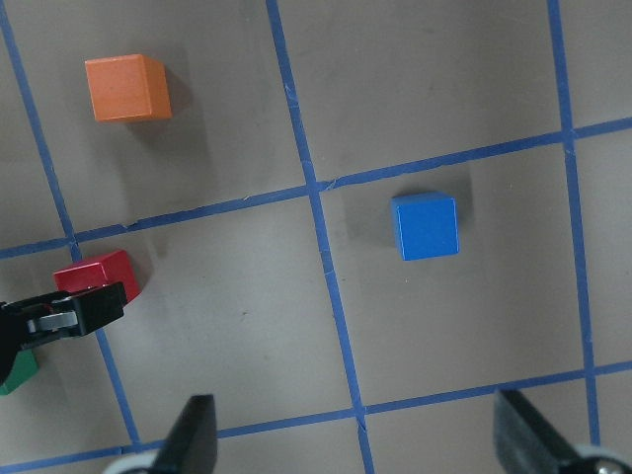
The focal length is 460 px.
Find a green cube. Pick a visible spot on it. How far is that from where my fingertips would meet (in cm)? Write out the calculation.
Where the fingertips would meet: pixel (351, 402), depth: about 16.0 cm
Green cube: pixel (25, 367), depth: about 46.7 cm
Ahead = object depth - fingertip depth = 46.7 - 16.0 = 30.7 cm
Right of the fingertips: about -31.1 cm
Down from the fingertips: about 7.6 cm
Distance = sqrt(ahead^2 + right^2 + down^2) = sqrt(30.7^2 + (-31.1)^2 + 7.6^2) = 44.4 cm
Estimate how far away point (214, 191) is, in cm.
43.8
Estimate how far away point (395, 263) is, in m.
0.445
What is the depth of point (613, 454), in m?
0.478
